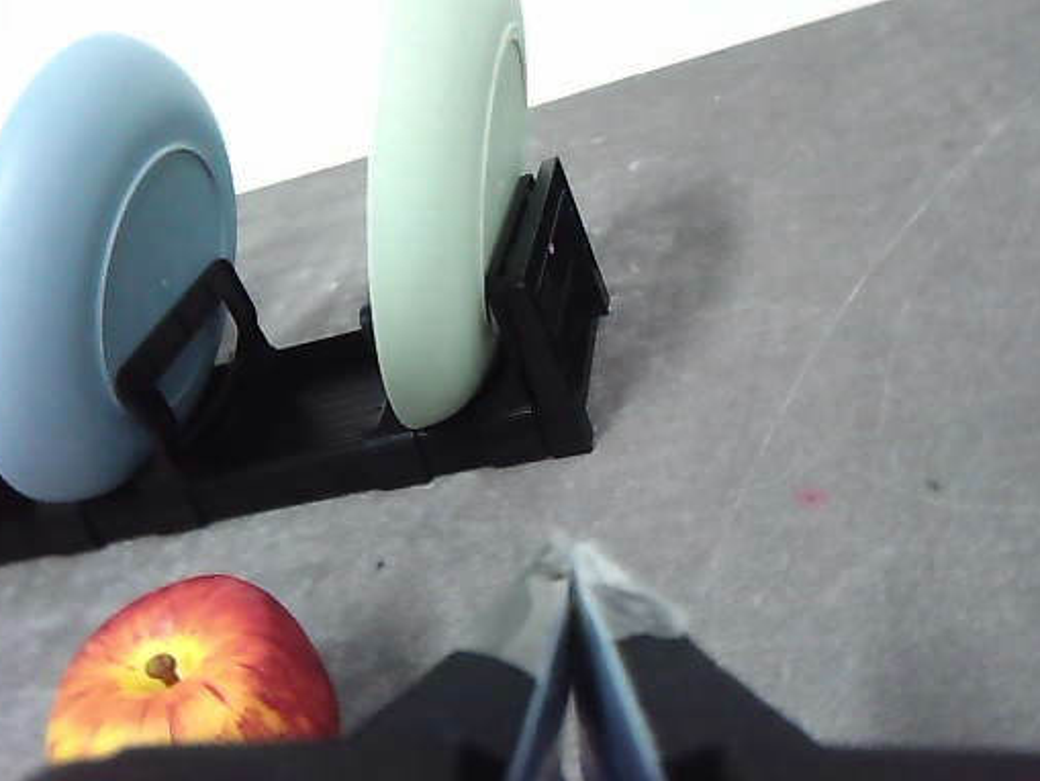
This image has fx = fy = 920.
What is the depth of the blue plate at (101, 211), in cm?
37.5
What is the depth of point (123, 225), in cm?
35.7
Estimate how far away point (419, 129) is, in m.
0.278
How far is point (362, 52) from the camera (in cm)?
76.7
